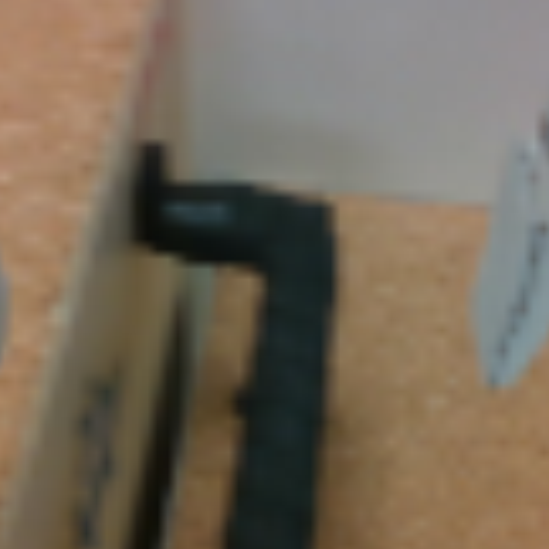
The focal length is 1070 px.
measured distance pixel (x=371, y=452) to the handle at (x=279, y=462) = 19.4 centimetres.
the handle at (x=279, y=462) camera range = 34.6 centimetres.
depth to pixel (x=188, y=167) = 57.9 centimetres.
